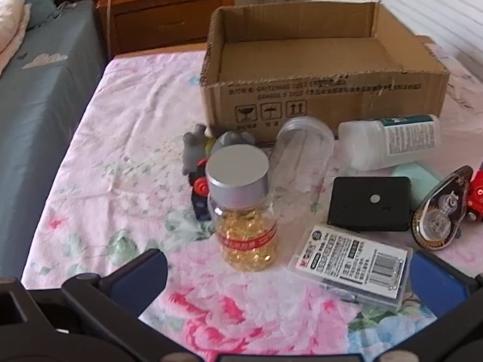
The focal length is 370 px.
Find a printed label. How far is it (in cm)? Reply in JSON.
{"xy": [356, 262], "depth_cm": 26.8}
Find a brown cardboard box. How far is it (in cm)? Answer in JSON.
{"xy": [331, 62], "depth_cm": 49.8}
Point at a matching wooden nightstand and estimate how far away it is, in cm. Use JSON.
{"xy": [169, 10], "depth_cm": 114.2}
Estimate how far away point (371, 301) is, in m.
0.247
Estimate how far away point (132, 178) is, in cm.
34.9
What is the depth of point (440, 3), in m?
0.689
